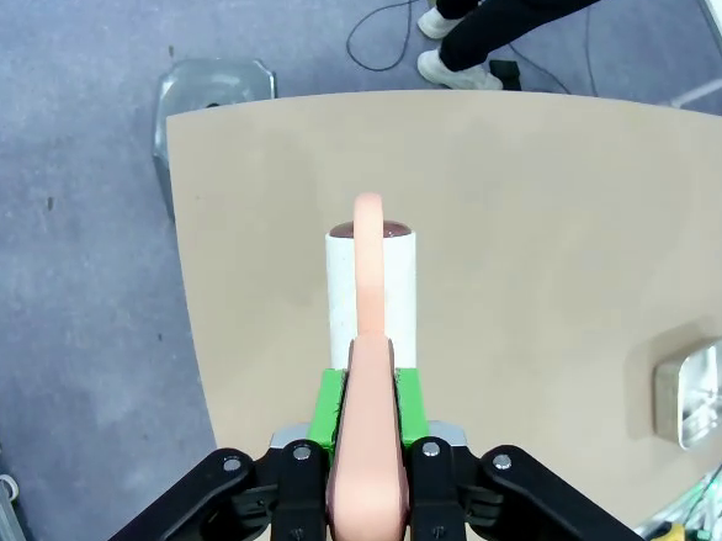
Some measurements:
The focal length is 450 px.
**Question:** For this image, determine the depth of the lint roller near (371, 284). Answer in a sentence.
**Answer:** The z-distance from the camera to the lint roller near (371, 284) is 0.166 meters.

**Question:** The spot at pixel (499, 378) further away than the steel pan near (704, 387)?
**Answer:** no

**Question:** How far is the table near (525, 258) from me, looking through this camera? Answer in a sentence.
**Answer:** The depth at the table near (525, 258) is 0.456 meters.

